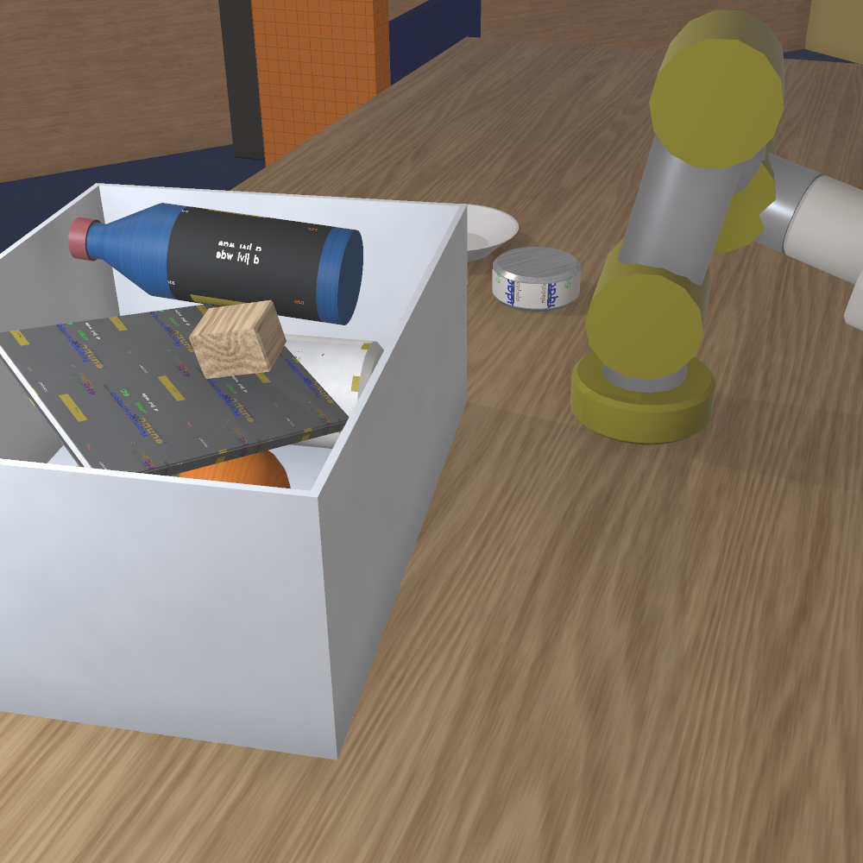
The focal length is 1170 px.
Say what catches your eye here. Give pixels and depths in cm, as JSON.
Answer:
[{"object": "can", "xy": [536, 279], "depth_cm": 109.8}, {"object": "block", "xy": [238, 339], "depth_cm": 75.0}]

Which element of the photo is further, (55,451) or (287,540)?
(55,451)

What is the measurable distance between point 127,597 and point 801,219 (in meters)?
0.569

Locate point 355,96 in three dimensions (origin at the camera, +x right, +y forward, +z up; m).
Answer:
(-0.157, 2.416, 0.690)

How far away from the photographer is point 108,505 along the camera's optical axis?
572mm

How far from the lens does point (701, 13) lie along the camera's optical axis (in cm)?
426.5

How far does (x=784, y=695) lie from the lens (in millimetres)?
669

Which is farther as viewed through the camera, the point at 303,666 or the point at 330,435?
the point at 330,435

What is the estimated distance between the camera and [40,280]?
2.805ft

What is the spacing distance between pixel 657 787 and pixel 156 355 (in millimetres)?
411

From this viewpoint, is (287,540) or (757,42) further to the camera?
(757,42)

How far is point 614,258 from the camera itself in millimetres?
902

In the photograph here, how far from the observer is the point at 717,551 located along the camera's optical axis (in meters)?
0.786

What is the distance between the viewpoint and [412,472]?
76.6 centimetres

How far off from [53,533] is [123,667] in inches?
3.47

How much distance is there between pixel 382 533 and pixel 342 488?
11.0 cm

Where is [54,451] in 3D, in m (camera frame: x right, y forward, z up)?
(-0.288, 0.898, -0.016)

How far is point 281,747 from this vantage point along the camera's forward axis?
63.5 cm
